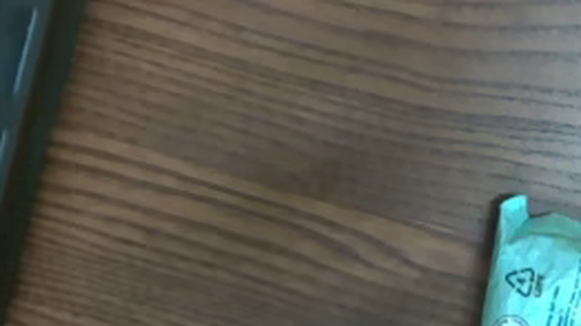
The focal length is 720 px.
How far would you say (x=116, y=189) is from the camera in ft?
0.90

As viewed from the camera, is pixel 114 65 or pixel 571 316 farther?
pixel 114 65

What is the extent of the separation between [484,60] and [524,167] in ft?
0.13

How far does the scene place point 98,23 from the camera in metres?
0.27

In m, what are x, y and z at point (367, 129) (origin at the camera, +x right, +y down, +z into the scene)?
(0.027, -0.011, 0.250)

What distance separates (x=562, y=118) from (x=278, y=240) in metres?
0.11

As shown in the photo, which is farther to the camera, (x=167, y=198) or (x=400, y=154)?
(x=167, y=198)

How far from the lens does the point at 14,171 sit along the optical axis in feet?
0.85

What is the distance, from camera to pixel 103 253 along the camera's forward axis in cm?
27.6

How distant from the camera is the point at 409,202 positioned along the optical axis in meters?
0.25

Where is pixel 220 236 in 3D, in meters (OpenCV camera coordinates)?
(-0.024, 0.026, 0.265)

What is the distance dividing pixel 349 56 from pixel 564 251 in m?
0.10

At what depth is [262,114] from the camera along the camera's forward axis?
26.0 centimetres

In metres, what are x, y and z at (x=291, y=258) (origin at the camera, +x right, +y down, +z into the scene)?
(0.001, 0.034, 0.258)

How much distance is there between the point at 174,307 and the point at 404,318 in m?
0.08

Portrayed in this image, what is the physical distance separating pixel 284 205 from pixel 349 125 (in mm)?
36

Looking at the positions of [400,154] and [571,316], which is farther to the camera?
[400,154]

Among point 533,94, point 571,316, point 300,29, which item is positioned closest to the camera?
point 571,316

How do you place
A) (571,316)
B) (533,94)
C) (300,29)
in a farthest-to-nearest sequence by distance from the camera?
(300,29) → (533,94) → (571,316)

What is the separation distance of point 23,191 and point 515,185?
0.556ft

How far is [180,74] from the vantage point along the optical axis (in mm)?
267

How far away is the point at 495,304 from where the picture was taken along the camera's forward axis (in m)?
0.22

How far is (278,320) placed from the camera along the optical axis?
0.853 feet
